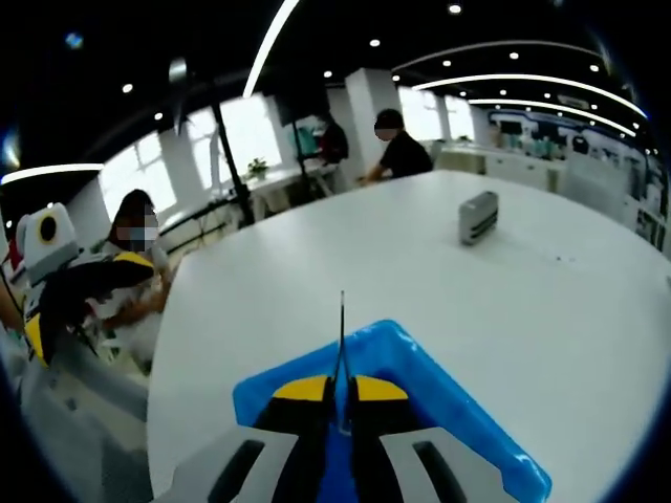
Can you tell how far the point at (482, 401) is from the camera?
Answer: Around 4.8 inches
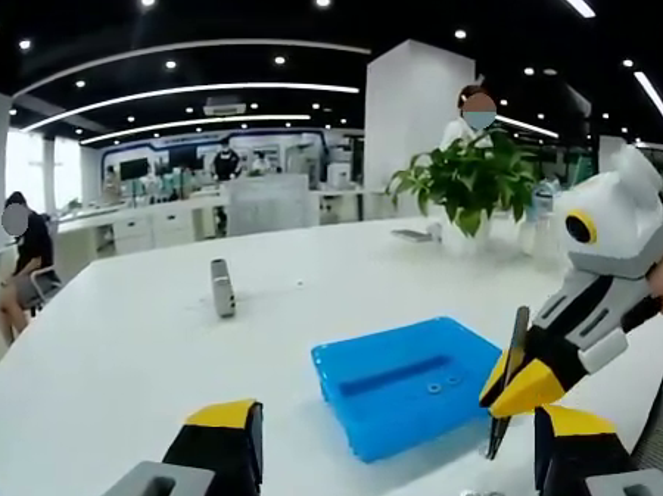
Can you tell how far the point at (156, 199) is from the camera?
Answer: Around 185.1 inches
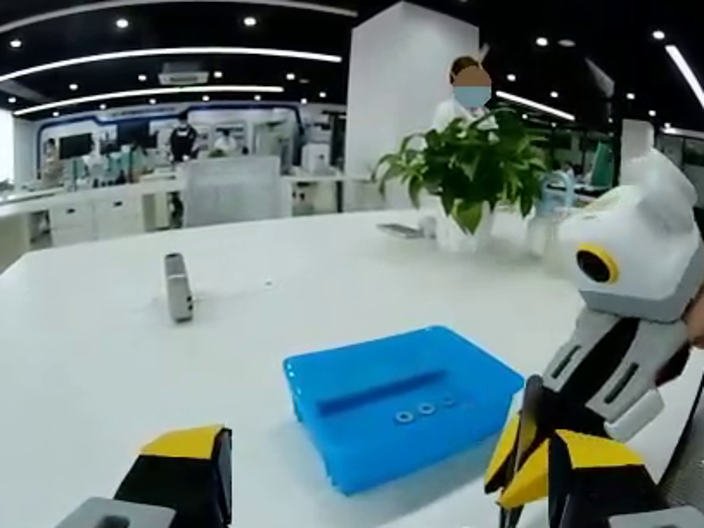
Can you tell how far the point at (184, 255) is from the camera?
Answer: Around 30.6 inches
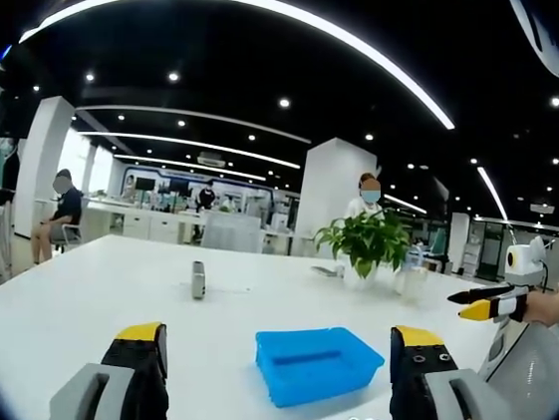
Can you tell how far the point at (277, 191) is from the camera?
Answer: Around 207.1 inches
